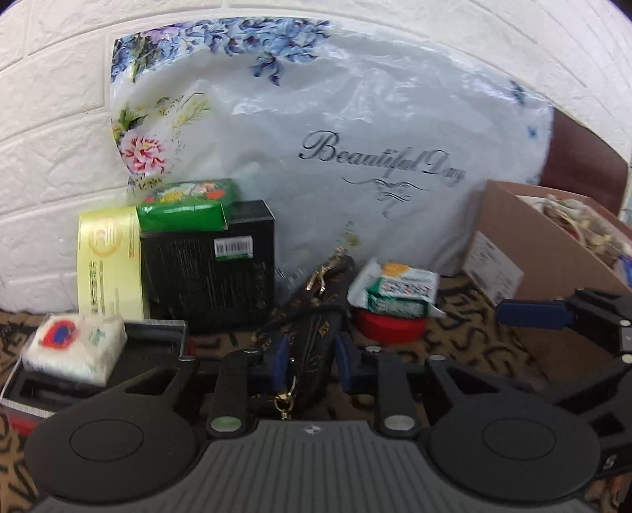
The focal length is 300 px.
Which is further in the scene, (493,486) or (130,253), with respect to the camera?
(130,253)

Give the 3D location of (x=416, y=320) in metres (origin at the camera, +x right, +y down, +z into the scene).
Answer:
(0.089, 0.045, 0.237)

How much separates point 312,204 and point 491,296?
0.214 m

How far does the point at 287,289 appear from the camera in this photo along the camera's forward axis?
0.953 ft

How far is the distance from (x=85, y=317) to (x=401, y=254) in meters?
0.297

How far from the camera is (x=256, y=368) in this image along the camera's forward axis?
9.3 cm

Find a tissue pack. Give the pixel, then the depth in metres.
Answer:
[75,347], 0.137 metres

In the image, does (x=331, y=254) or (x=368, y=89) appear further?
(x=331, y=254)

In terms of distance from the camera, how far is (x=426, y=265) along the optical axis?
0.320 m

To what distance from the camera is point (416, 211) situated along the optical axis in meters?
0.276

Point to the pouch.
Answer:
(316, 339)

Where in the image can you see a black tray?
[154, 336]

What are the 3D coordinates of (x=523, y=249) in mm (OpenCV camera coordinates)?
(200, -17, 225)

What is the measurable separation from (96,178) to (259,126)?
0.151m

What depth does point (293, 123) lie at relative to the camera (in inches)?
8.17

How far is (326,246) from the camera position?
0.273 m

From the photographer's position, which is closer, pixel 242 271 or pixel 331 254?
pixel 242 271

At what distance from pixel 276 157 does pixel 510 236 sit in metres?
0.232

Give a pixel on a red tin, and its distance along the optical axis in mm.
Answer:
(389, 326), 234 mm

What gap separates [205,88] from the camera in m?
0.179

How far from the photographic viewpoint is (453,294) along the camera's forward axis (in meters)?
0.294

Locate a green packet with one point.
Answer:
(190, 205)

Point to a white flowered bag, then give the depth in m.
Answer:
(356, 130), 0.219 m
